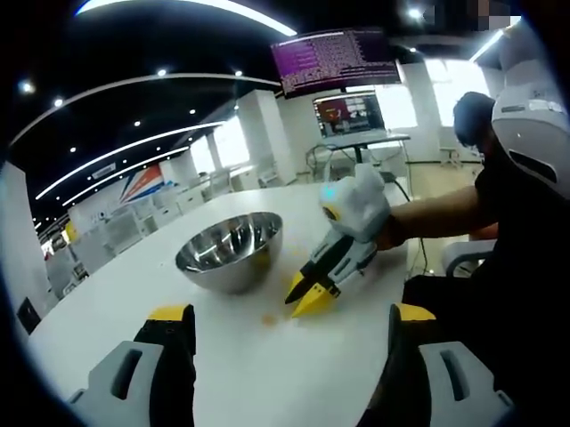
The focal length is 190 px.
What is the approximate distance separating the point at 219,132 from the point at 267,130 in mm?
1778

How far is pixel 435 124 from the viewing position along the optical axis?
2924 millimetres

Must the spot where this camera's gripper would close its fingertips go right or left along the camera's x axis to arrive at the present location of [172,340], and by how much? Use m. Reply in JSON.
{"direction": "left", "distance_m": 0.049}

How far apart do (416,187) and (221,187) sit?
3026mm

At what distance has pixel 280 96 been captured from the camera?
4.330 meters

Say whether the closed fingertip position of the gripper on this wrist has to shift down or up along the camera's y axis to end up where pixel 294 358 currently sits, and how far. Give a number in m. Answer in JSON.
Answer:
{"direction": "down", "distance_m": 0.108}

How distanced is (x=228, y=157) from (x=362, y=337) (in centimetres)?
554.0

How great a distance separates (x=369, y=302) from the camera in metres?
0.217

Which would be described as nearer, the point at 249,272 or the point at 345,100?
the point at 249,272

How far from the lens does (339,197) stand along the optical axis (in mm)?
205

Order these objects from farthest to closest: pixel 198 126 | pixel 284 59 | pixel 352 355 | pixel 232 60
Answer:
pixel 198 126, pixel 232 60, pixel 284 59, pixel 352 355

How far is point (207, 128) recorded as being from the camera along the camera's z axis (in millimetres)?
4818

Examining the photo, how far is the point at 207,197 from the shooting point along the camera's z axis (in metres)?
2.546

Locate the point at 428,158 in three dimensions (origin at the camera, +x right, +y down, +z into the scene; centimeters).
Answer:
(316.1, -135.0, 334.6)

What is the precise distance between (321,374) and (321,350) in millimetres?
33

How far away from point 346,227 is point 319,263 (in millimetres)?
67

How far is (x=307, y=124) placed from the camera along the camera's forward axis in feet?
14.157

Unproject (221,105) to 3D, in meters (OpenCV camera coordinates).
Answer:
(-1.877, -2.999, 4.159)

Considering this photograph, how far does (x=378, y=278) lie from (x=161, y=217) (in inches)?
99.43

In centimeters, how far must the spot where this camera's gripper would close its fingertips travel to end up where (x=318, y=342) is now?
11.7

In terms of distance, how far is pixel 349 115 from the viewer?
83.3cm

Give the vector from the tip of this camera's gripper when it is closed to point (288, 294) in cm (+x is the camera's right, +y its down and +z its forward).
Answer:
(-0.2, 6.1, 13.1)

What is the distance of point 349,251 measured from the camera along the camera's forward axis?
0.227 metres

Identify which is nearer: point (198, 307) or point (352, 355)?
point (352, 355)

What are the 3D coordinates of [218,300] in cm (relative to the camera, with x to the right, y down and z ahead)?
(-12.7, 14.5, 29.0)

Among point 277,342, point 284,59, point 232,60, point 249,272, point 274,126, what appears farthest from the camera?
point 274,126

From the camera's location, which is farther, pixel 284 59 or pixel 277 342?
pixel 284 59
